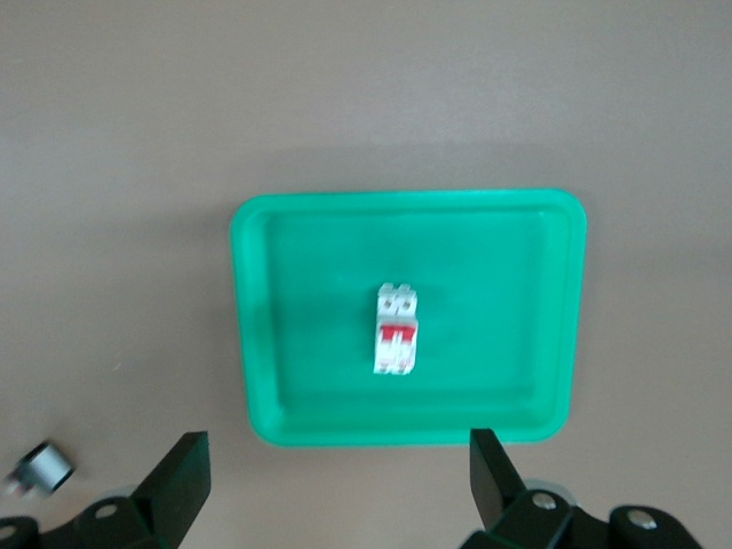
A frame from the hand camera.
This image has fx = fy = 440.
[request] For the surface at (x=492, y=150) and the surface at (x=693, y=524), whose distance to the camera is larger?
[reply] surface at (x=693, y=524)
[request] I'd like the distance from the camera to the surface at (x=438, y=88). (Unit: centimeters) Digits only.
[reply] 40.6
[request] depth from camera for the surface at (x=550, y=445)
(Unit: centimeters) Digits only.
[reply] 49.5
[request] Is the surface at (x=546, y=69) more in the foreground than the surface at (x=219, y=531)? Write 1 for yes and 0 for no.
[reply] 1
